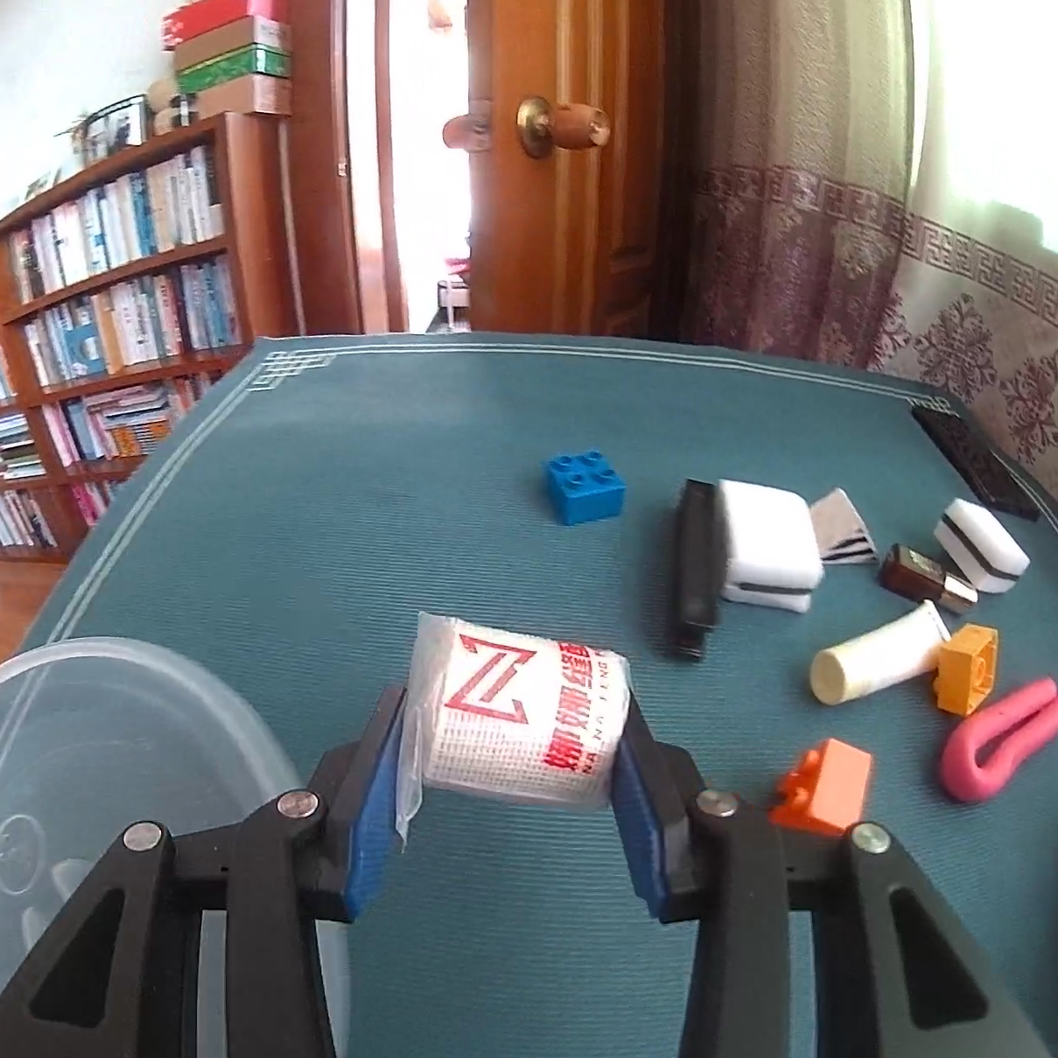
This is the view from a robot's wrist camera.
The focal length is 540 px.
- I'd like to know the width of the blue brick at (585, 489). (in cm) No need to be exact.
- 4 centimetres.
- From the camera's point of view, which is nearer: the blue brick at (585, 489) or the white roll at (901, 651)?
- The white roll.
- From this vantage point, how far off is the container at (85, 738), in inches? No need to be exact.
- 6 inches.
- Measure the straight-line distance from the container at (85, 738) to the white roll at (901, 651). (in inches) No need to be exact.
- 14 inches.
